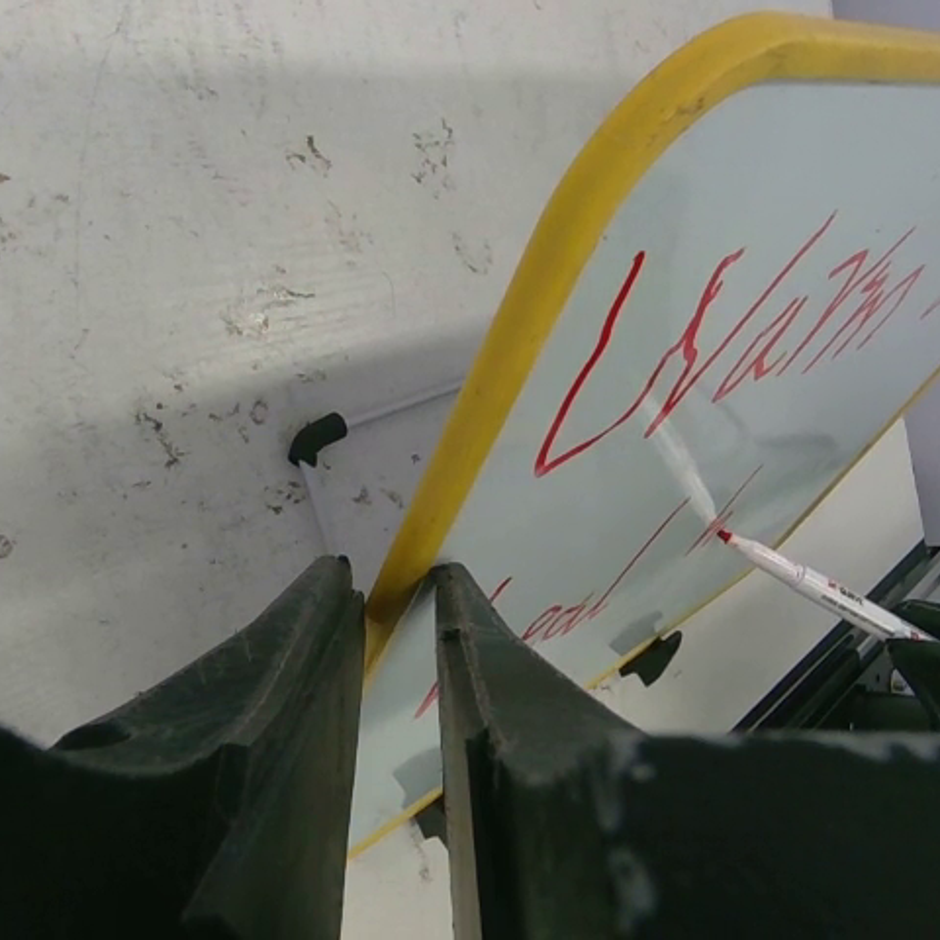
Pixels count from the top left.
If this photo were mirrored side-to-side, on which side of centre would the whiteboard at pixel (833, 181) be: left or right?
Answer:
Left
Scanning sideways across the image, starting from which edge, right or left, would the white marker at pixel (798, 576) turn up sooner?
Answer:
Right
